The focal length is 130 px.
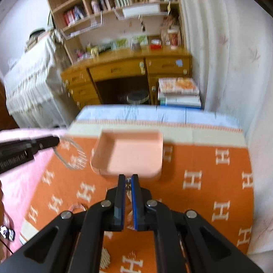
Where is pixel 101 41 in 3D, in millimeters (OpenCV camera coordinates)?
(-377, -1127, 1165)

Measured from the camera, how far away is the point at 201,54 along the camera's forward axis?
23.58 inches

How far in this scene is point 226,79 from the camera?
410 mm

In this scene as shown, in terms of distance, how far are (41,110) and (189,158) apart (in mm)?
1723

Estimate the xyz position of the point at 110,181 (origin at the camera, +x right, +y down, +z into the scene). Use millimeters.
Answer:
(-68, 118, 315)

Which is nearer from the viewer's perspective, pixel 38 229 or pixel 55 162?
pixel 38 229

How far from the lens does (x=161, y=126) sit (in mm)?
409

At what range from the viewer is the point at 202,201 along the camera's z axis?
0.784 feet

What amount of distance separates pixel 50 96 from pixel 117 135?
4.002 ft

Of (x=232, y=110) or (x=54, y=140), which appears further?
(x=232, y=110)

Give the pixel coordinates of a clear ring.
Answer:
(78,206)

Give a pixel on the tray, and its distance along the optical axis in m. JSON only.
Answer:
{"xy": [133, 153], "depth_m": 0.360}

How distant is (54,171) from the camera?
0.361m

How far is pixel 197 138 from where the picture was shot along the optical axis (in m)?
0.354

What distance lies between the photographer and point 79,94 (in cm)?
119.3

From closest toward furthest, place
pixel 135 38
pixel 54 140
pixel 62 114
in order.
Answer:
pixel 54 140 → pixel 135 38 → pixel 62 114

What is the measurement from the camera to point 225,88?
16.83 inches

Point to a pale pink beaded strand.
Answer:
[128, 187]

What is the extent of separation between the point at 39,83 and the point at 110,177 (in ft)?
4.527

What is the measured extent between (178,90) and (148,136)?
494mm
